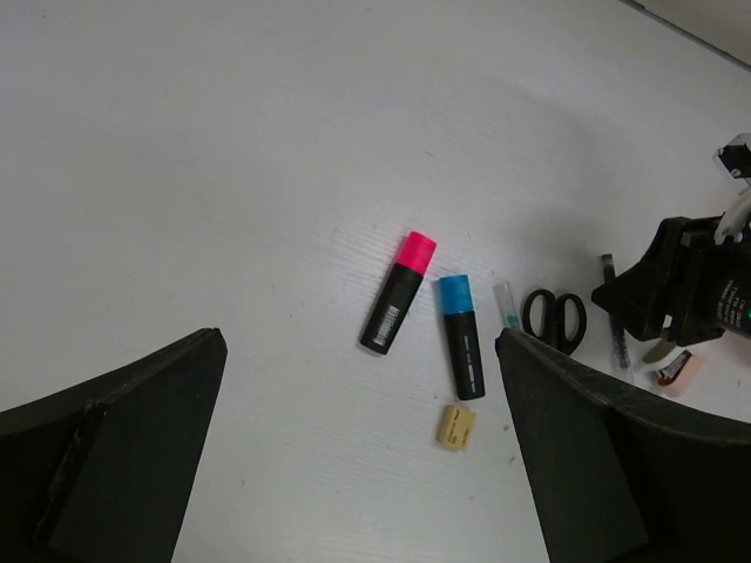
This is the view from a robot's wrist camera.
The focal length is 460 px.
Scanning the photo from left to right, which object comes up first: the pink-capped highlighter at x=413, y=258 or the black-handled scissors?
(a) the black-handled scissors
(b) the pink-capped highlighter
b
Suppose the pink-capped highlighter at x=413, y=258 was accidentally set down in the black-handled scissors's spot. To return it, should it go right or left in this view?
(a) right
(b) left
b
